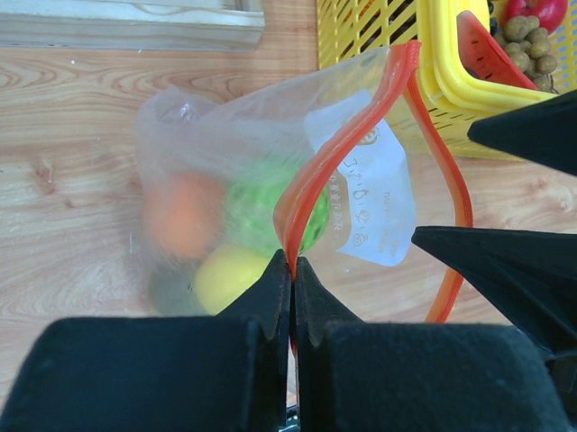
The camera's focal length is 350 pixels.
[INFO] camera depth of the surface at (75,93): 34.0 cm
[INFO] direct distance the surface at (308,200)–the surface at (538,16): 56.9 cm
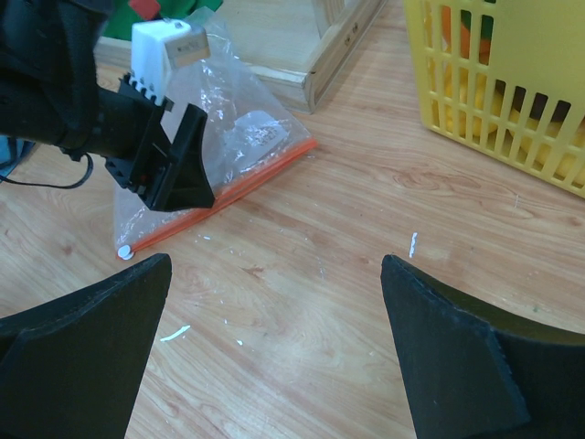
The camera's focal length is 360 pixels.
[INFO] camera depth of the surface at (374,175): 38.3 cm
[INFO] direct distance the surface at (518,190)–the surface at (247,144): 28.8 cm
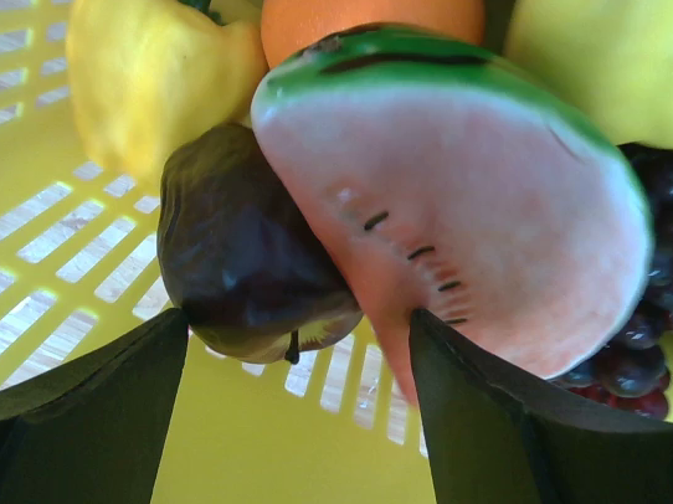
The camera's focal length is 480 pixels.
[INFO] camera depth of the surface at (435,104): 10.7 cm
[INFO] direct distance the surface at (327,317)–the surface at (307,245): 2.4 cm
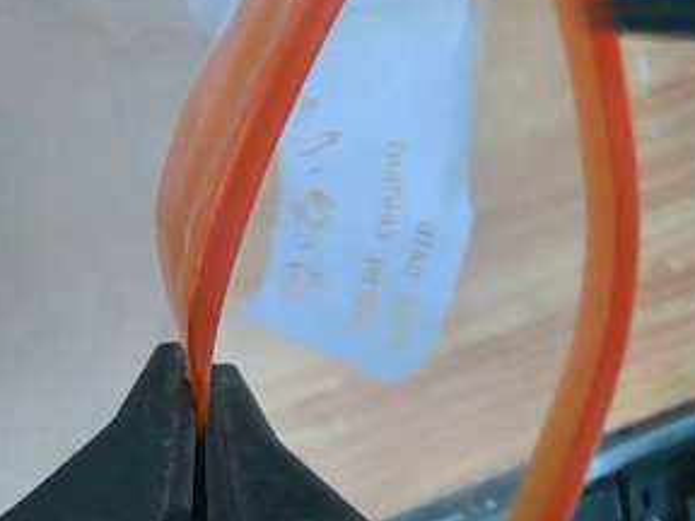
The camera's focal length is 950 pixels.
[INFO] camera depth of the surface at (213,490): 9.1 cm
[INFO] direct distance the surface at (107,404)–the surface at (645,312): 28.9 cm
